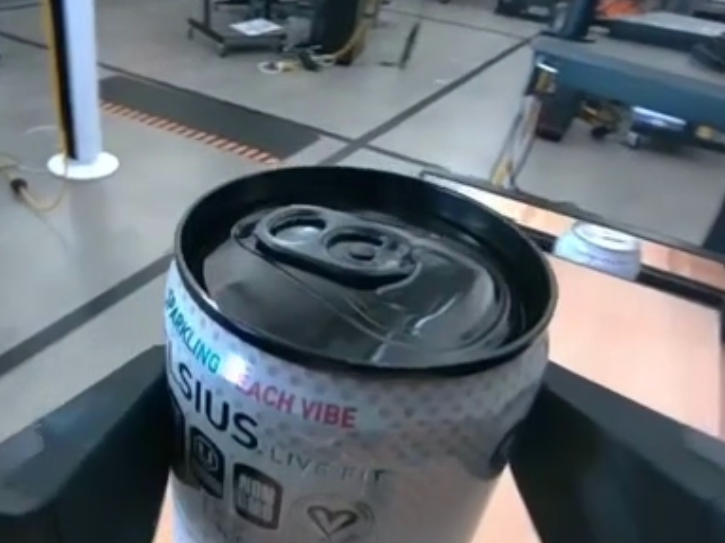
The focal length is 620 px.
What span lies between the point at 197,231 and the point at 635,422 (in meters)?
0.07

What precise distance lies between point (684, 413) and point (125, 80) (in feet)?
12.57

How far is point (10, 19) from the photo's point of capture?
4.20 meters

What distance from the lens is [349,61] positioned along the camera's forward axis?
14.510ft

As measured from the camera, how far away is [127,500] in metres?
0.08

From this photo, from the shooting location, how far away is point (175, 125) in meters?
3.10

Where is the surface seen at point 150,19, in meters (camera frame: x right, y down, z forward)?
(-1.688, -2.003, 4.673)

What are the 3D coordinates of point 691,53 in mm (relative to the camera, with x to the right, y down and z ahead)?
(520, -348, 1049)

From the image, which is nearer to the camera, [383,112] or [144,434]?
[144,434]

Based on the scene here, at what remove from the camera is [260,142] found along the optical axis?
3.06 m

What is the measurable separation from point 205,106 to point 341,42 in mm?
1351

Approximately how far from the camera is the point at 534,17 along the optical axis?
5796 mm

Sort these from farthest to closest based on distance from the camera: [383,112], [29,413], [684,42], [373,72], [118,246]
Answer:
[373,72], [383,112], [118,246], [29,413], [684,42]

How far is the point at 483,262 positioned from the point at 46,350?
5.941 ft

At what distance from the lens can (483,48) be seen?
5.18 m

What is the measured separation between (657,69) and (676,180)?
2.74 m

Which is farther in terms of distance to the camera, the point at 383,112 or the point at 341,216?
the point at 383,112

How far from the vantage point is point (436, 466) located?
82 mm

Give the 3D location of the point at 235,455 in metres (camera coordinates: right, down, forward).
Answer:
(-0.017, 0.025, 0.082)

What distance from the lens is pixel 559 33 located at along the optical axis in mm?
1088

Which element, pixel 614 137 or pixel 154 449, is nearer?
pixel 154 449

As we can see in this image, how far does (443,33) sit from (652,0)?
5.101 feet

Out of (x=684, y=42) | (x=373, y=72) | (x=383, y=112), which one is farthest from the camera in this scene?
(x=373, y=72)
